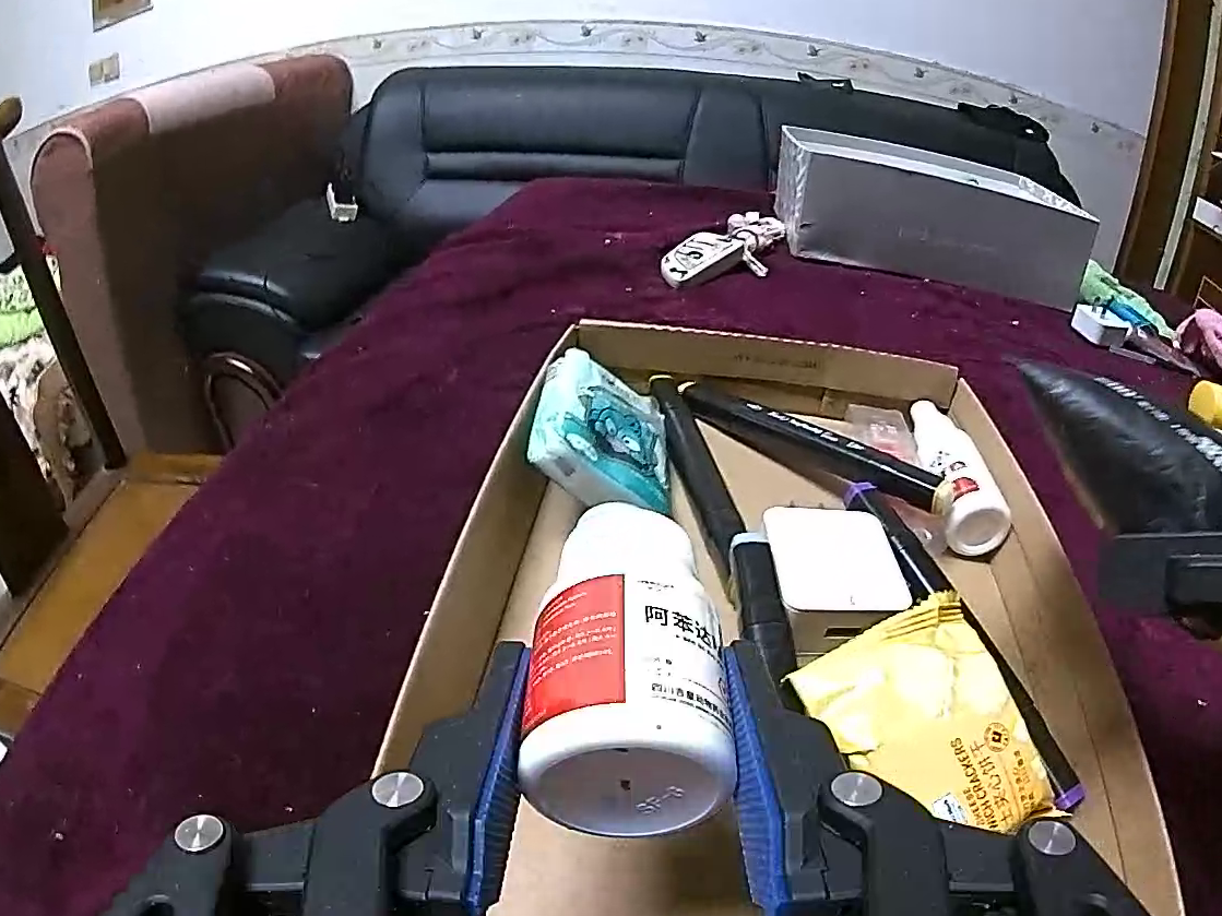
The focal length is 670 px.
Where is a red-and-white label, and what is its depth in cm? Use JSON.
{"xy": [629, 663], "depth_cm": 9.7}
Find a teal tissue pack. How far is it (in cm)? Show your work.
Position in the image: (602, 439)
Opposite edges: (540, 395), (670, 491)
Apparent size = √((670 − 540)² + (491 − 395)²) = 162 px
Actual size ≈ 6.2 cm
Distance = focal length × actual size / apparent size = 670 × 6.2 / 162 = 25.6 cm
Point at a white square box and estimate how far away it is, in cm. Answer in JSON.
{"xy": [837, 570], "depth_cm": 20.9}
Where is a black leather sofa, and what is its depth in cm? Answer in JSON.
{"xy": [553, 139], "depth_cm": 138.4}
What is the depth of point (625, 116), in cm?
135.6
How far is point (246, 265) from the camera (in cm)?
111.2
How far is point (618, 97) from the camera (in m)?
1.35
